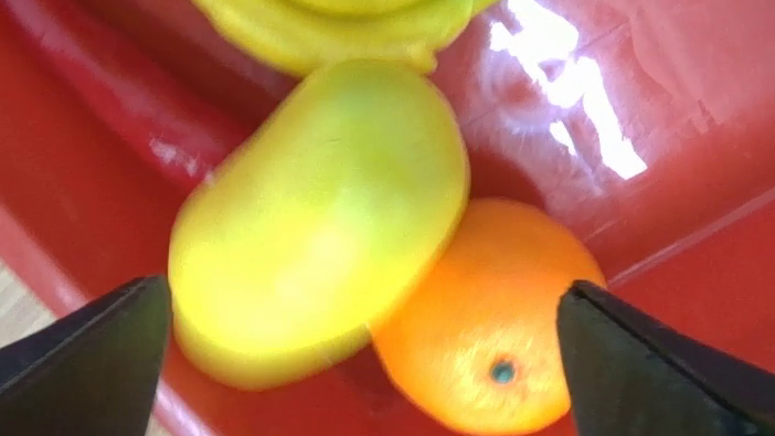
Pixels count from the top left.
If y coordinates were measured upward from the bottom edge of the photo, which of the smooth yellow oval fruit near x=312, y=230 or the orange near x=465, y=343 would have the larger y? the smooth yellow oval fruit
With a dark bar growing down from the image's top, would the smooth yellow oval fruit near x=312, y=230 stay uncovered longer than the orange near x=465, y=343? no
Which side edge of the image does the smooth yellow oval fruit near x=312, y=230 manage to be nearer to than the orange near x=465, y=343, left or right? left
